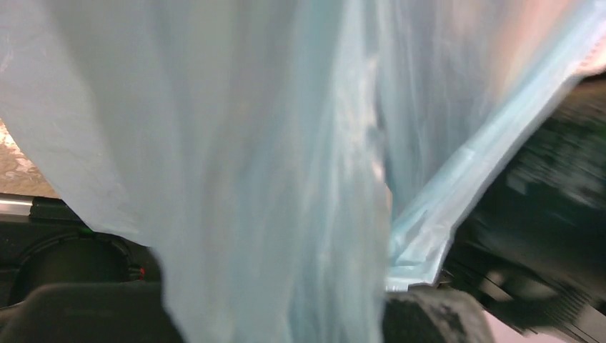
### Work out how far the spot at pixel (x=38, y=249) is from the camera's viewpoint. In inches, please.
About 7.7 inches.

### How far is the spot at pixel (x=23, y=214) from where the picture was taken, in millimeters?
About 198 millimeters.

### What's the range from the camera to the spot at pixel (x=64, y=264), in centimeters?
About 18.1 centimeters.

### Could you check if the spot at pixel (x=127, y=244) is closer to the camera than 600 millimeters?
Yes.

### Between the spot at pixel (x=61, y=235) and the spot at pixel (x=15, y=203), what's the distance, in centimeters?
About 3.3 centimeters.

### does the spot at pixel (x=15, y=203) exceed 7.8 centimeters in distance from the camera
Yes.

